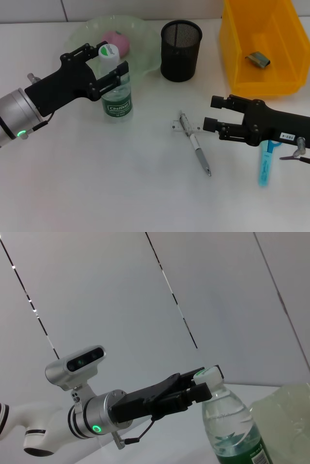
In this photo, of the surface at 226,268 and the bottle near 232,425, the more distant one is the surface at 226,268.
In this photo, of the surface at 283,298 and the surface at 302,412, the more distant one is the surface at 283,298.
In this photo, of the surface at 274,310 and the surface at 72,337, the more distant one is the surface at 72,337.
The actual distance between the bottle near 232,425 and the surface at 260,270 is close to 38.3cm.
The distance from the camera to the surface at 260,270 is 60.7cm.
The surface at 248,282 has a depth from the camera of 64.9cm.
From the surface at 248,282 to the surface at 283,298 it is 9.4cm.
